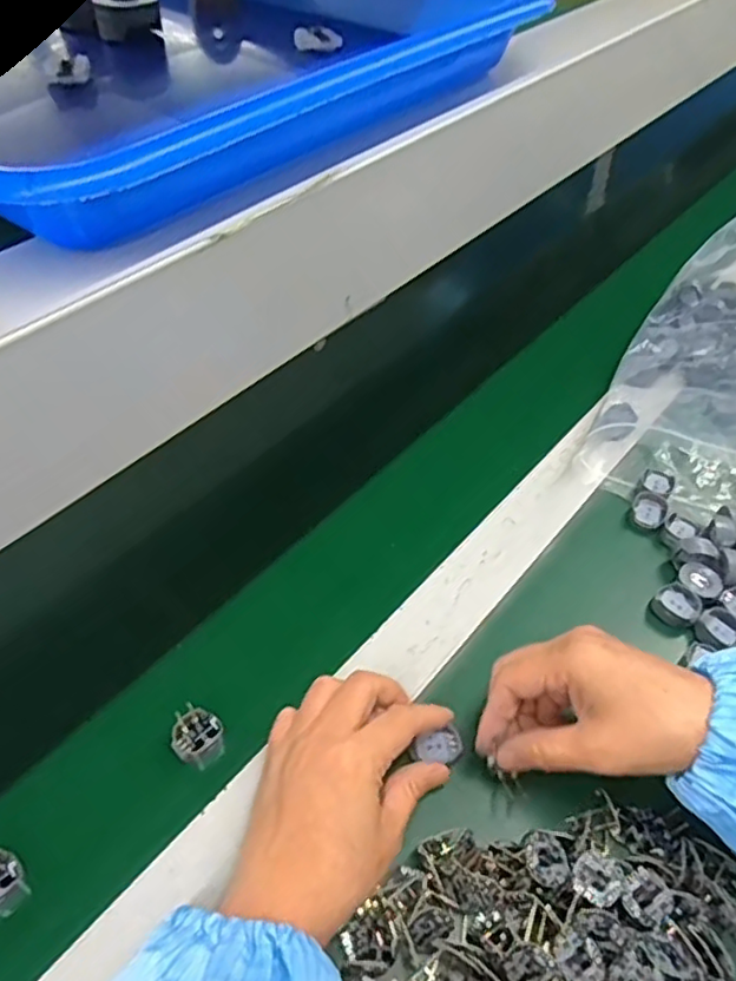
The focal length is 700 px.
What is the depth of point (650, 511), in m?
0.53
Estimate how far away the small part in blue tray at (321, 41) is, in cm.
30.2
